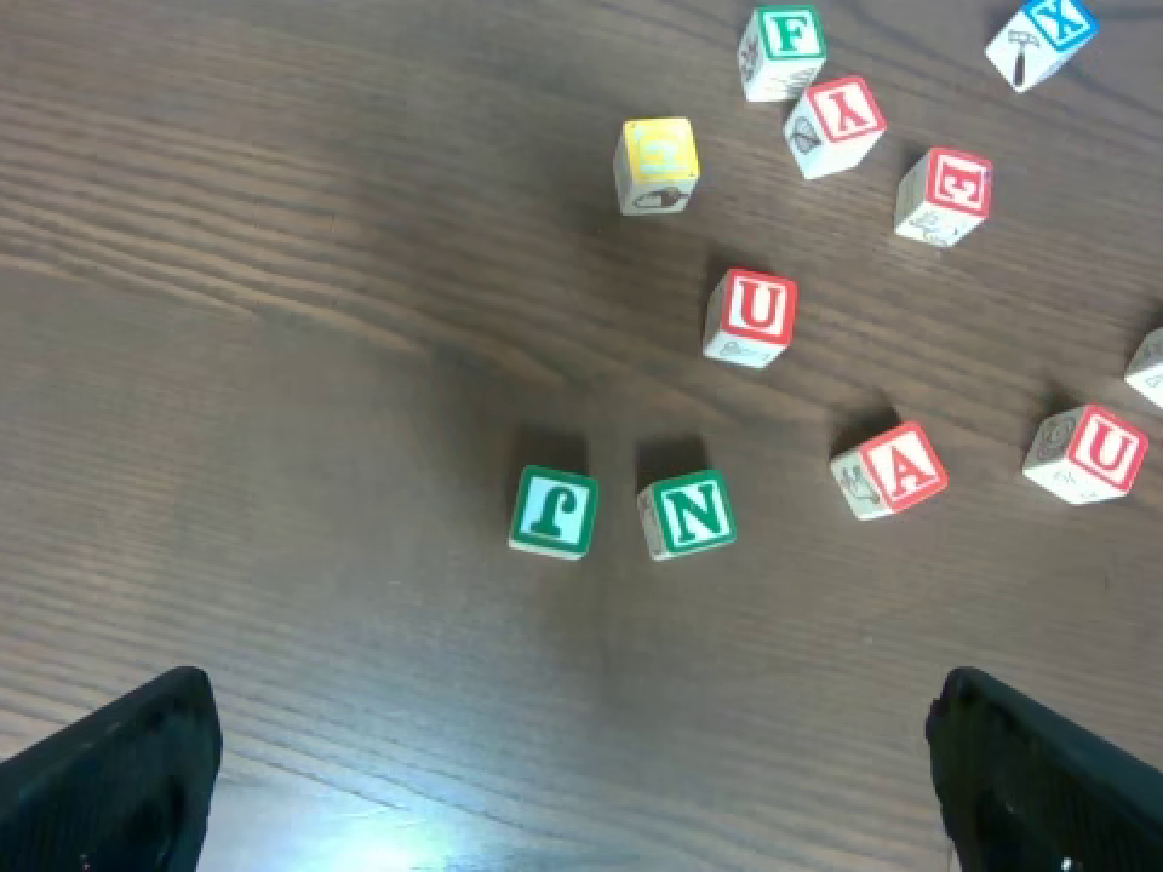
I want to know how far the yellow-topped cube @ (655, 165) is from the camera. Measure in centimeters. 34.6 centimeters
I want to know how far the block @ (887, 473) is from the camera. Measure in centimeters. 32.0 centimeters
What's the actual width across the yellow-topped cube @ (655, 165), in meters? 0.036 meters
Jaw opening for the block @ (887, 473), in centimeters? 4.0 centimeters
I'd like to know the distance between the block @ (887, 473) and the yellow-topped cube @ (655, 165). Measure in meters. 0.165 meters
